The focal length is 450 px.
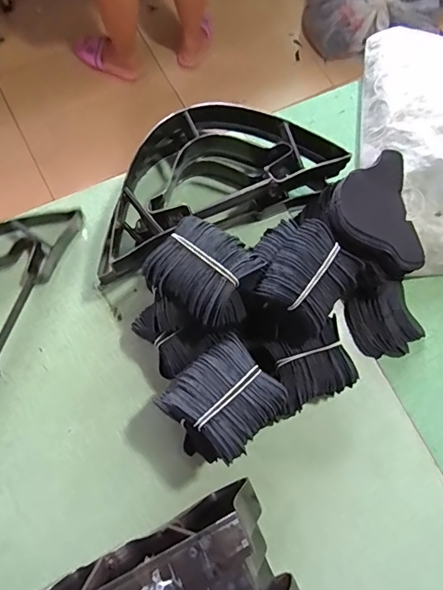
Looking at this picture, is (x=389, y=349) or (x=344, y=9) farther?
(x=344, y=9)

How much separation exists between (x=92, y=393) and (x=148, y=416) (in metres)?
0.07

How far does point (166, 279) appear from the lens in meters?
0.41

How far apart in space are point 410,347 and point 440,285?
0.09 m

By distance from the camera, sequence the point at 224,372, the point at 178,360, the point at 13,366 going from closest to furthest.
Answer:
the point at 224,372 → the point at 178,360 → the point at 13,366

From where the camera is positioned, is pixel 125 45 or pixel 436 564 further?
pixel 125 45

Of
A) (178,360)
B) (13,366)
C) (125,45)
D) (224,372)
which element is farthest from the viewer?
(125,45)

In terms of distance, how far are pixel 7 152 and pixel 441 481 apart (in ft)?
4.93

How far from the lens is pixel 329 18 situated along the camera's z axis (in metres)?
1.41

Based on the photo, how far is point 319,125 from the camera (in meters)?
0.61

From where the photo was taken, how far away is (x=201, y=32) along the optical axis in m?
1.36

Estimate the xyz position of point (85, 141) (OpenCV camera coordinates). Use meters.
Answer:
(-0.445, -0.503, 1.481)

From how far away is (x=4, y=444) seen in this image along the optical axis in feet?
1.52

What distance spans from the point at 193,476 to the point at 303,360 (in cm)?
16.7

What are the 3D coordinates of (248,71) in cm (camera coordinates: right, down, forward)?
(8.8, -74.4, 150.1)

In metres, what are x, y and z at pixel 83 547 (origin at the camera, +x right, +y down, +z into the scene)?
(-0.136, 0.250, 0.446)

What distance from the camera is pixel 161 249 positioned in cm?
41.4

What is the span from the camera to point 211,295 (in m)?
0.40

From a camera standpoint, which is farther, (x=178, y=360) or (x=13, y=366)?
(x=13, y=366)

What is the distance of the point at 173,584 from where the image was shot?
0.32 m

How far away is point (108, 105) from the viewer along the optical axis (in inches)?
57.25

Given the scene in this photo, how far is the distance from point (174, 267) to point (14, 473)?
26.9 cm

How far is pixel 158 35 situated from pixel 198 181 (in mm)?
1322
